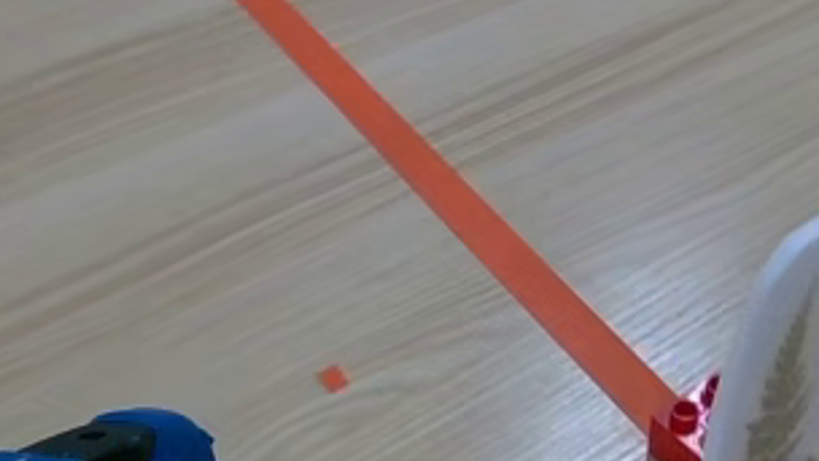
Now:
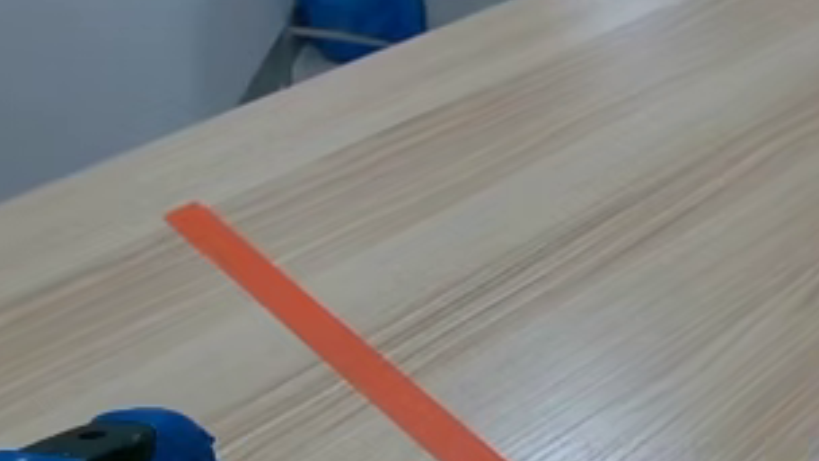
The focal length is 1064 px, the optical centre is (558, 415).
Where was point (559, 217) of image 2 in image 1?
[633, 19]
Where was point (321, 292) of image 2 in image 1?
[377, 77]
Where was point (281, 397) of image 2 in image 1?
[323, 177]
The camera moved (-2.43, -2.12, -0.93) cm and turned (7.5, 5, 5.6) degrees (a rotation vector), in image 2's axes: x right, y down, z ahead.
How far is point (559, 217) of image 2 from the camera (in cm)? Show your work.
In image 1: (633, 19)
Lens distortion: small
Corrected for the turn = (633, 19) rotated by (-7.5, -5, -5.6) degrees = (508, 170)
Disparity in x = 508 - 559 = -51 px
Pixels from centre = 508 - 558 = -50 px
Depth = (focal length * move right - pixels from centre * move ahead) / disparity = (1064 * (-2.43) - (-50) * (-0.93)) / (-51) = (-2585.52 - 46.5) / (-51) = -2632.02 / (-51) = 51.6 cm
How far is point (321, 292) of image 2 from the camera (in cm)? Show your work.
In image 1: (377, 77)
Lens distortion: small
Corrected for the turn = (377, 77) rotated by (-7.5, -5, -5.6) degrees = (262, 243)
Disparity in x = 262 - 321 = -59 px
Pixels from centre = 262 - 558 = -296 px
Depth = (focal length * move right - pixels from centre * move ahead) / disparity = (1064 * (-2.43) - (-296) * (-0.93)) / (-59) = (-2585.52 - 275.28) / (-59) = -2860.8 / (-59) = 48.5 cm
